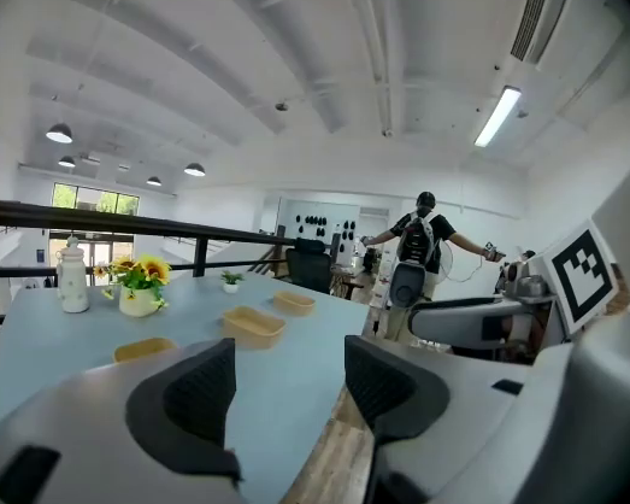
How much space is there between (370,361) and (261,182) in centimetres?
482.4

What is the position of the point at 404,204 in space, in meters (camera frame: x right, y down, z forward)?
(1.821, -0.958, 3.536)

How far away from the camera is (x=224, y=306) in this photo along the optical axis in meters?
0.579

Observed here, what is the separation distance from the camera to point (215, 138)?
387.6 centimetres

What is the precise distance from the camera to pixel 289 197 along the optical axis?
19.400 feet

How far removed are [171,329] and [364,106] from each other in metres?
3.953

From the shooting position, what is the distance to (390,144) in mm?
3322

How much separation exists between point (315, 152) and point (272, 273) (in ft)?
9.759

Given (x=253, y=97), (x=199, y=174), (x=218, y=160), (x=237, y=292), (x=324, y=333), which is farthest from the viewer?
(x=218, y=160)

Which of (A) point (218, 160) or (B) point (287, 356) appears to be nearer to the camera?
(B) point (287, 356)

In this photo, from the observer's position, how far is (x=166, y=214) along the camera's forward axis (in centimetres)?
508.4

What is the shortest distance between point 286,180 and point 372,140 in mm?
2111

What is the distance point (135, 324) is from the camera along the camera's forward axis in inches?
12.20

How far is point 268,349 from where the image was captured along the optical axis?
16.00 inches

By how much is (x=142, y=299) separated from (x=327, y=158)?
4.133m

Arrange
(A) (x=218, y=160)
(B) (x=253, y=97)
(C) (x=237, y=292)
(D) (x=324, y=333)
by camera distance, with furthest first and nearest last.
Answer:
(A) (x=218, y=160) > (B) (x=253, y=97) > (C) (x=237, y=292) > (D) (x=324, y=333)

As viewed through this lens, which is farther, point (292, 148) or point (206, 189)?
point (206, 189)

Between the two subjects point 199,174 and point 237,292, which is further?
point 199,174

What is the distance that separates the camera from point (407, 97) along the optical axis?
7.426ft

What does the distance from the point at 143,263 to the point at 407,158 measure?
4.102m

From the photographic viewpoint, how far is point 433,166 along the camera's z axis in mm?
3063

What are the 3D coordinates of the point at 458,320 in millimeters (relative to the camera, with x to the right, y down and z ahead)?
(120, 56, 130)

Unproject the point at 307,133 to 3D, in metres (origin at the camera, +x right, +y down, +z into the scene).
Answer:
(-0.117, -2.825, 3.914)
